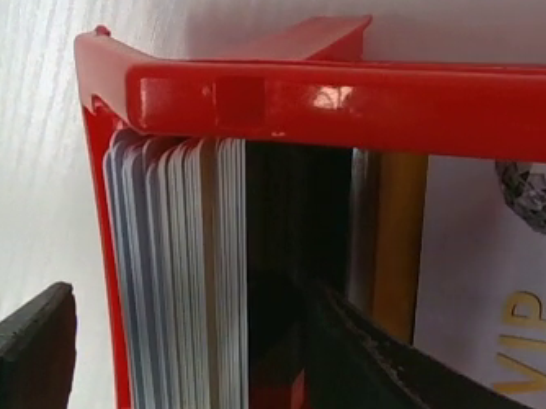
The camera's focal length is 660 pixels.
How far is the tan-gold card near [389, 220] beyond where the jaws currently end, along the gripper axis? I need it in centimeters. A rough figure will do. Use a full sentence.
The gripper's remaining advance to be level with the tan-gold card near [389, 220] is 2 cm.

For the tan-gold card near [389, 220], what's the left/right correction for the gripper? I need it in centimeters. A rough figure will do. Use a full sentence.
The lateral shift required before the jaws line up with the tan-gold card near [389, 220] is 5 cm right.

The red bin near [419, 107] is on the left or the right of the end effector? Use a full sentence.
Horizontally, the red bin near [419, 107] is offset from the gripper to the right.

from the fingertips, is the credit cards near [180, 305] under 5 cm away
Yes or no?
Yes.

